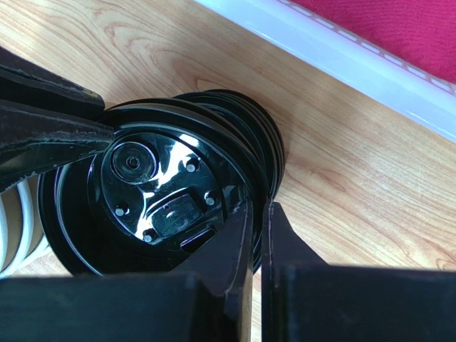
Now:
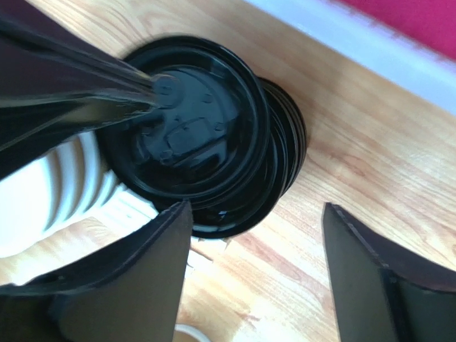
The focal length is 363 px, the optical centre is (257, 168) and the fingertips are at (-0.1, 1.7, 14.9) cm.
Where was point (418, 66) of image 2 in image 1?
[408, 87]
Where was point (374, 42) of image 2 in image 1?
[361, 61]
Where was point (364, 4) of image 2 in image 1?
[348, 21]
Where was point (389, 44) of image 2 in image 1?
[376, 62]
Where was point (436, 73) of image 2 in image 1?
[426, 94]
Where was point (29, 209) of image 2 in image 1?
out of view
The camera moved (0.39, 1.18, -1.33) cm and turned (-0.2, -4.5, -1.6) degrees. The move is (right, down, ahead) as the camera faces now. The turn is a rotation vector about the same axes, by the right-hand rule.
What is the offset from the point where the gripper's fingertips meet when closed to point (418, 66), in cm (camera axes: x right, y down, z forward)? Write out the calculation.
Match in image 1: (408, 87)
Lens distortion: small
With the camera's turn undone = (408, 87) rotated by (0.2, 4.5, 1.6) degrees = (445, 87)
Disparity in x = 445 - 418 = 27 px
Pixels from centre = 445 - 257 = 188 px
Depth = (focal length * move right - pixels from centre * move ahead) / disparity = (363 * 0.39 - 188 * (-1.33)) / 27 = (141.57 - (-250.04)) / 27 = 391.61 / 27 = 14.5 cm
Right of the camera = (x - centre x) * depth / focal length = (418 - 257) * 14.5 / 363 = 6.4 cm
Down from the camera = (y - centre y) * depth / focal length = (66 - 168) * 14.5 / 363 = -4.1 cm
From the fingertips = (right, down, depth) - fingertips = (6.4, -4.1, 14.5) - (-0.1, 1.7, 14.9) = (6.5, -5.8, -0.4) cm
Would closing now pinch that exact spot? no
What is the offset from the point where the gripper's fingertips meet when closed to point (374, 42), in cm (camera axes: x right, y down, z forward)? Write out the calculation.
Match in image 1: (361, 61)
Lens distortion: small
With the camera's turn undone = (361, 61) rotated by (0.2, 4.5, 1.6) degrees = (396, 60)
Disparity in x = 396 - 374 = 22 px
Pixels from centre = 396 - 257 = 139 px
Depth = (focal length * move right - pixels from centre * move ahead) / disparity = (363 * 0.39 - 139 * (-1.33)) / 22 = (141.57 - (-184.87)) / 22 = 326.44 / 22 = 14.8 cm
Right of the camera = (x - centre x) * depth / focal length = (374 - 257) * 14.8 / 363 = 4.8 cm
Down from the camera = (y - centre y) * depth / focal length = (42 - 168) * 14.8 / 363 = -5.1 cm
From the fingertips = (right, down, depth) - fingertips = (4.8, -5.1, 14.8) - (-0.1, 1.7, 14.9) = (4.9, -6.8, -0.1) cm
Would closing now pinch that exact spot? no
